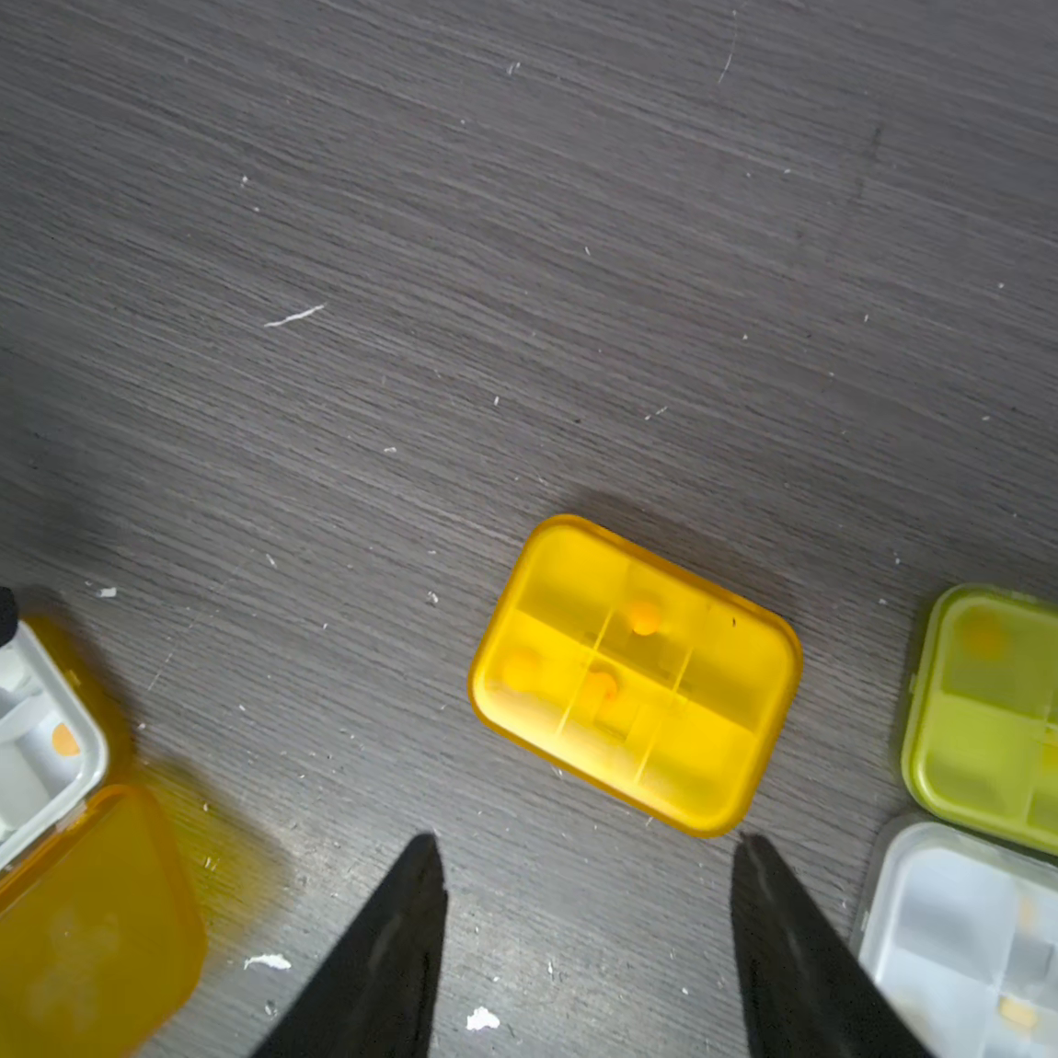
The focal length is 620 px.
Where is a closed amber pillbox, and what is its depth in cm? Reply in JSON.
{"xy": [634, 669], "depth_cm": 19.6}
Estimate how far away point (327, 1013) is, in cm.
6.2
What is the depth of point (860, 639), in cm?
21.2
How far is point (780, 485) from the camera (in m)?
0.219
